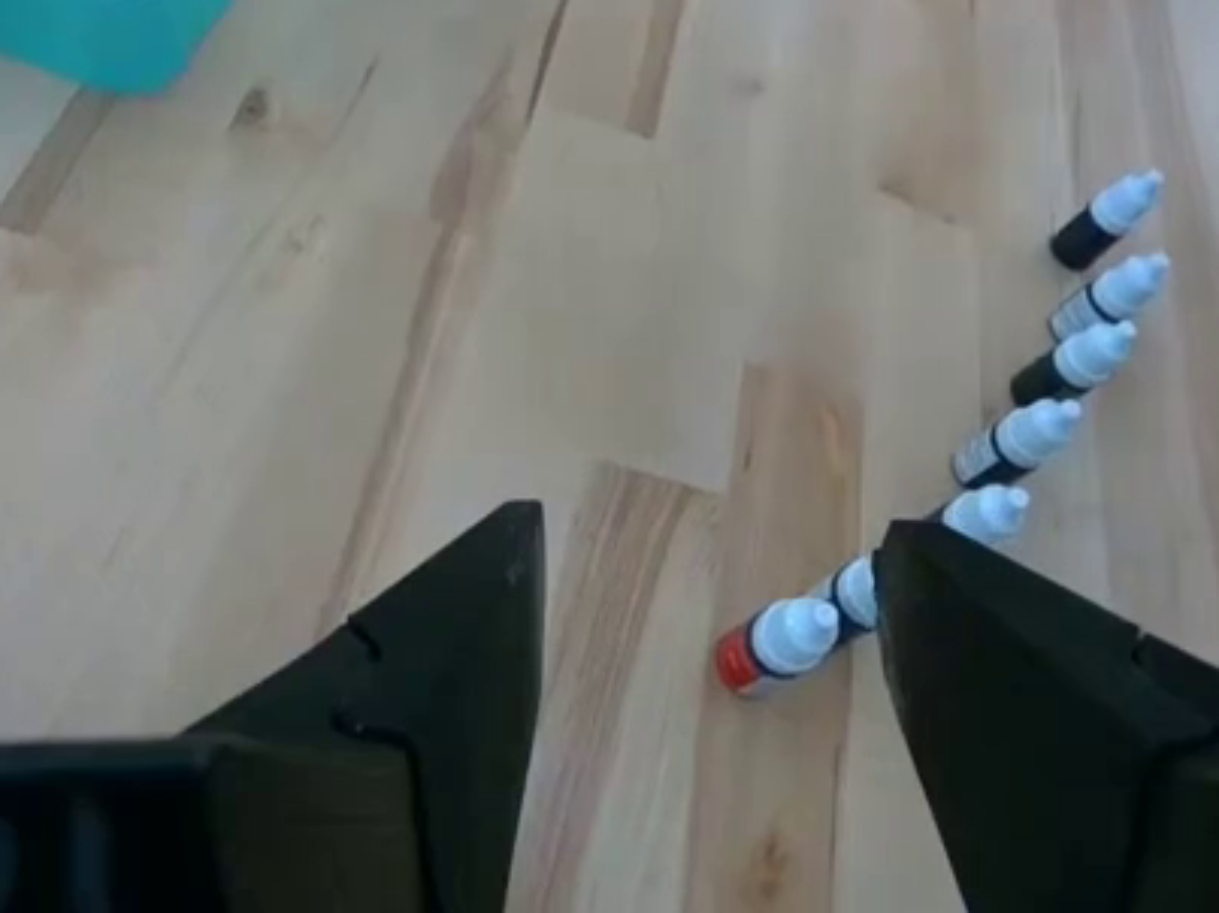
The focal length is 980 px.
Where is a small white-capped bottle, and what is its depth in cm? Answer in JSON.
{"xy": [1102, 222], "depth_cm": 36.3}
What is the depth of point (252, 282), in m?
0.278
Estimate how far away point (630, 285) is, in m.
0.316
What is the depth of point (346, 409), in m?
0.268
